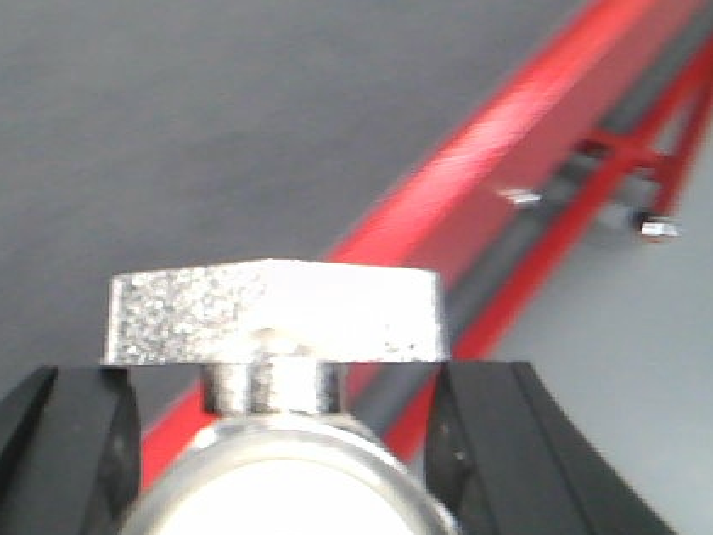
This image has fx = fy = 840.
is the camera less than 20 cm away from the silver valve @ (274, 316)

yes

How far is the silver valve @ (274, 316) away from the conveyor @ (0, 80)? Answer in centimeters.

Around 52.8 cm.

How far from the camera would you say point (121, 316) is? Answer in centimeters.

It's about 11.3 cm away.

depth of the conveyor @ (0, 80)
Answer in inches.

Approximately 22.1 in.

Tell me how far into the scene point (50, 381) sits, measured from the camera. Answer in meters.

I'd say 0.109 m.

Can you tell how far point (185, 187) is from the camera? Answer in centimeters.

About 48.7 cm from the camera.

